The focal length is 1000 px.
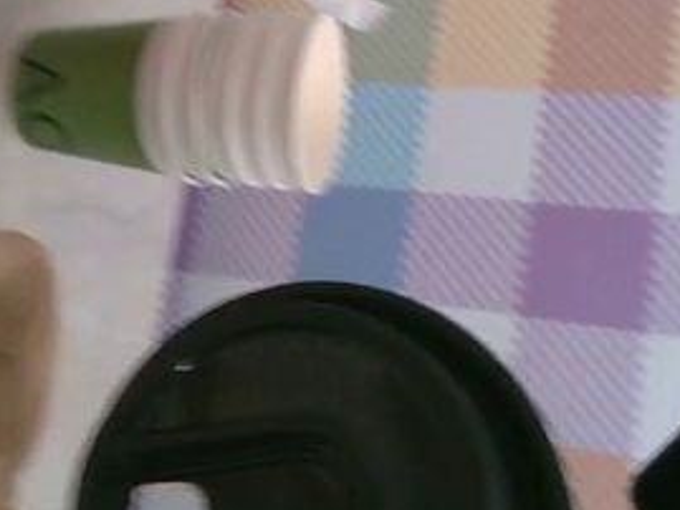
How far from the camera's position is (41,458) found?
600mm

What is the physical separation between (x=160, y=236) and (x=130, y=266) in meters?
0.051

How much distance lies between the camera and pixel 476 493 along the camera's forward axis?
156mm

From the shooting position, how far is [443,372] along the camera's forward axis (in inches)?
6.54

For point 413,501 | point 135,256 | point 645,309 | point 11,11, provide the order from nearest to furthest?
point 413,501 < point 11,11 < point 135,256 < point 645,309

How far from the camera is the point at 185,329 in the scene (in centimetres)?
18.0

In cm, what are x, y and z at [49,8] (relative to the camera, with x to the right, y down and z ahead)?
(-16.6, -14.2, 54.6)

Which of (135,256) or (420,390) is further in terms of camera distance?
(135,256)

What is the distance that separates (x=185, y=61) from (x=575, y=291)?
0.411 m

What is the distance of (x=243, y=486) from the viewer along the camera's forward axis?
170 millimetres

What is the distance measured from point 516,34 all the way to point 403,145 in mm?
125

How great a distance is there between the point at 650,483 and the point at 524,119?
604 millimetres

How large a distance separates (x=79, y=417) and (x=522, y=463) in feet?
1.724

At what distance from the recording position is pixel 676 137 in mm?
776

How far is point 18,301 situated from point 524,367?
0.461 m

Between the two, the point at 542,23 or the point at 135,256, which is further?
the point at 542,23

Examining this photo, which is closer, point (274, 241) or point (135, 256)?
point (135, 256)

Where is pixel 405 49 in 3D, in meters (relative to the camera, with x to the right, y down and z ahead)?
(0.052, -0.170, 0.832)

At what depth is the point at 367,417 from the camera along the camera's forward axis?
0.166 metres

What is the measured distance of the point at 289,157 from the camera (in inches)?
18.10

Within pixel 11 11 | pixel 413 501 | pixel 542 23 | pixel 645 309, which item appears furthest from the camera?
pixel 542 23

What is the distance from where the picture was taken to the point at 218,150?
467 millimetres

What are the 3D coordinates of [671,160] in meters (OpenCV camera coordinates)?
(0.238, -0.071, 0.774)
